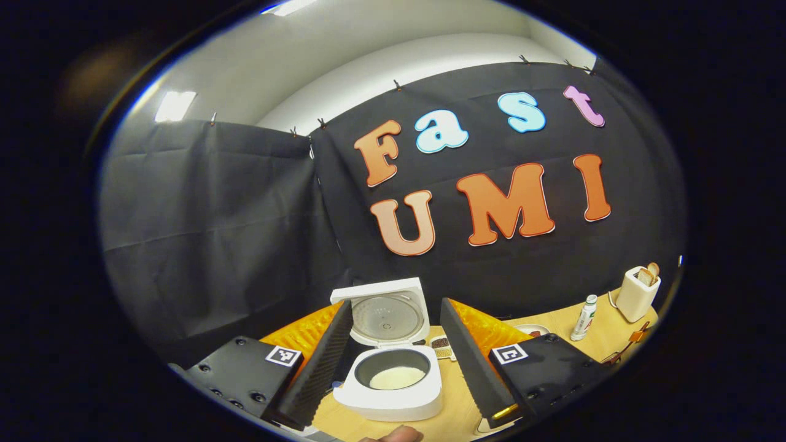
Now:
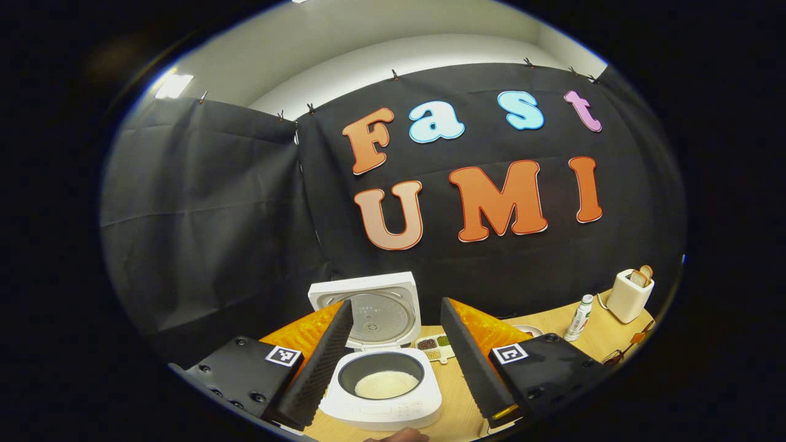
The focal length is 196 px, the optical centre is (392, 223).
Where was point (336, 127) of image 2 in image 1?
[348, 141]
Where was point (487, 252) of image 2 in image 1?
[497, 254]
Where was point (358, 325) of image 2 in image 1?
[374, 324]
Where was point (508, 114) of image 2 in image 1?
[510, 117]
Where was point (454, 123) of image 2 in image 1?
[458, 131]
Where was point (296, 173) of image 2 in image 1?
[314, 187]
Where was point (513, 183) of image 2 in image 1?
[518, 187]
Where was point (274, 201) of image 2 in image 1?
[296, 215]
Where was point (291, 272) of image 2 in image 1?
[315, 279]
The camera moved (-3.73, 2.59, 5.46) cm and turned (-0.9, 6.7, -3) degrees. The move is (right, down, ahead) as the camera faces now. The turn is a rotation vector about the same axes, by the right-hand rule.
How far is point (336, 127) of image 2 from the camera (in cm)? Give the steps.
In image 1: (348, 141)
Lens distortion: too large to triangulate
Estimated depth ≈ 93.4 cm
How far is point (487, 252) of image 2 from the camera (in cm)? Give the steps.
In image 1: (497, 254)
Lens distortion: too large to triangulate
Estimated depth ≈ 65.8 cm
